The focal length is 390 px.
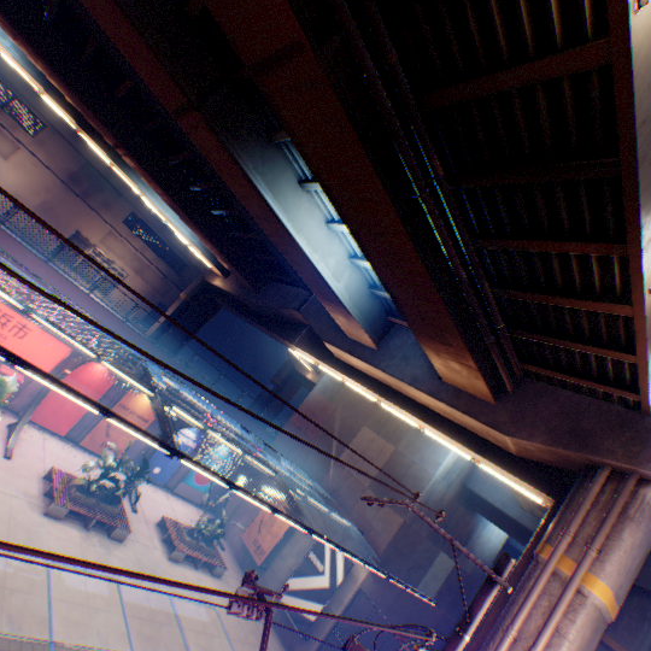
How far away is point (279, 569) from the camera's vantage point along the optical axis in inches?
945

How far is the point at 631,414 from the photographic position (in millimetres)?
10841

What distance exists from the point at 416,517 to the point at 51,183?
132 ft

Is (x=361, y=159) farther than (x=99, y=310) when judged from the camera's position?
No

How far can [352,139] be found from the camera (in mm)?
7053

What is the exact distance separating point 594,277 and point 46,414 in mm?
24640

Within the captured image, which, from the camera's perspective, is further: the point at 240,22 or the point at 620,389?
the point at 620,389

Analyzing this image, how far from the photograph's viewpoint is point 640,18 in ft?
15.8

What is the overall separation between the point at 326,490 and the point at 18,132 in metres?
38.4

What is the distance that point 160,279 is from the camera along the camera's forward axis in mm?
41989

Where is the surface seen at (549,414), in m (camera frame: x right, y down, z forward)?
(6.53, 2.57, 11.84)

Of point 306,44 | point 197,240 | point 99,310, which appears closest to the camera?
point 306,44

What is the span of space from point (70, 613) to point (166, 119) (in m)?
18.9

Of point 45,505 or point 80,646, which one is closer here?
point 80,646

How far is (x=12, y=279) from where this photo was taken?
701 inches

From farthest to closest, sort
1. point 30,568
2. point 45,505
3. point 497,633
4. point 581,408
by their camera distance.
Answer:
1. point 45,505
2. point 30,568
3. point 581,408
4. point 497,633

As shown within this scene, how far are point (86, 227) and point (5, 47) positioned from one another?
1941cm

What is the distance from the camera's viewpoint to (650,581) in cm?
1886

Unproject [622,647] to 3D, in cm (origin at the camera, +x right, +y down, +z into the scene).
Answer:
(1312, 1428, 1841)

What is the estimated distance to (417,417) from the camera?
15576mm

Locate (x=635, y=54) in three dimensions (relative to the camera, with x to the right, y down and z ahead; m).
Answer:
(3.87, -3.41, 4.98)

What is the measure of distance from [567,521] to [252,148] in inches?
522

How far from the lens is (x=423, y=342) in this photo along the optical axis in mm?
12851
